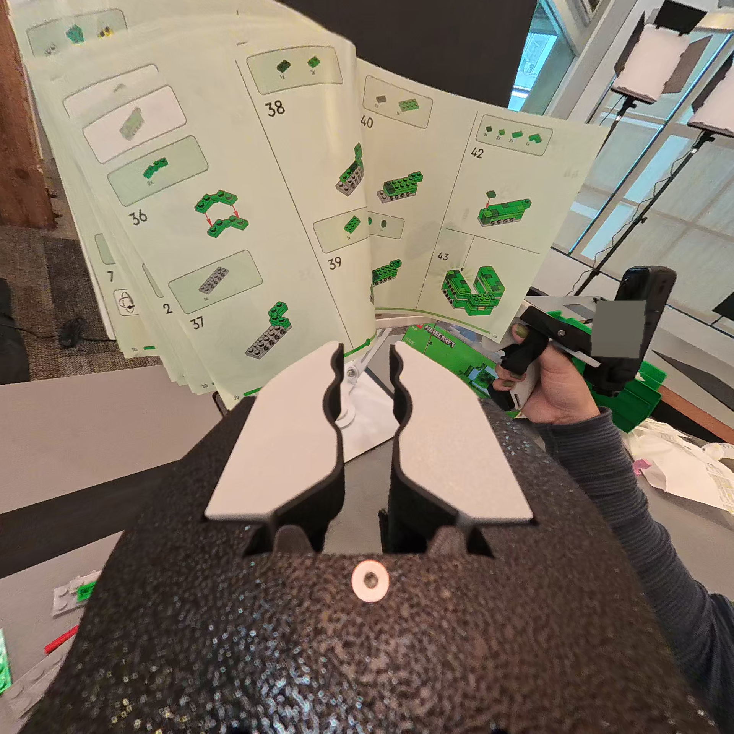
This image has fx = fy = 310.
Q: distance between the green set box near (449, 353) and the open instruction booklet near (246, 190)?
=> Roughly 48.9 cm.
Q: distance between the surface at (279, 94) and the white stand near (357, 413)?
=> Roughly 34.2 cm.
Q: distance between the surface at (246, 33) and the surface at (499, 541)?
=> Roughly 24.1 cm.
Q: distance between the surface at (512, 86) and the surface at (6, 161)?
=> Roughly 222.5 cm.
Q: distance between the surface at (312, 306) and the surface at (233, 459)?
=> Roughly 13.6 cm.
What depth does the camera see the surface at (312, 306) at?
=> It's 19.6 cm away.
